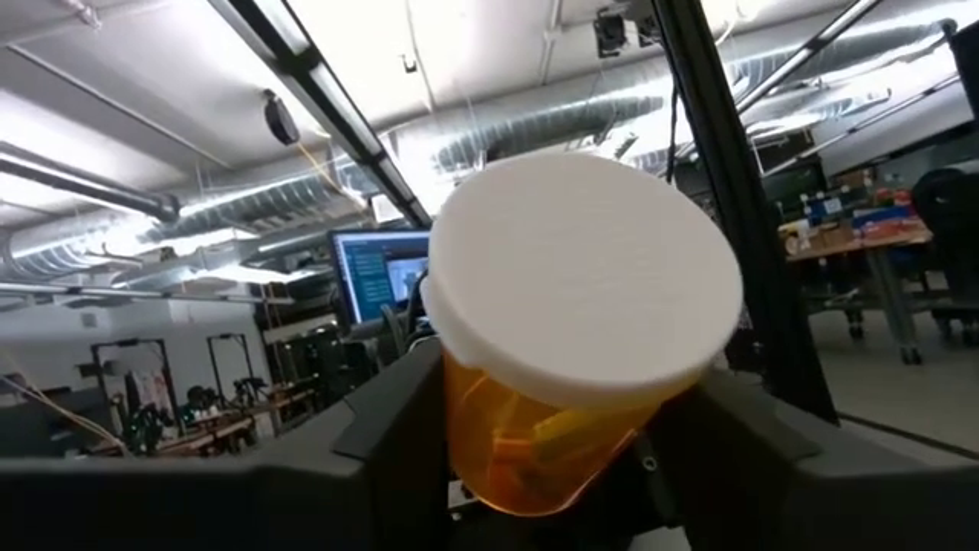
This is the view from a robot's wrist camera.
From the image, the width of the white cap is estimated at 4.2 cm.
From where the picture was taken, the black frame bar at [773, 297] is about 44.7 cm away.
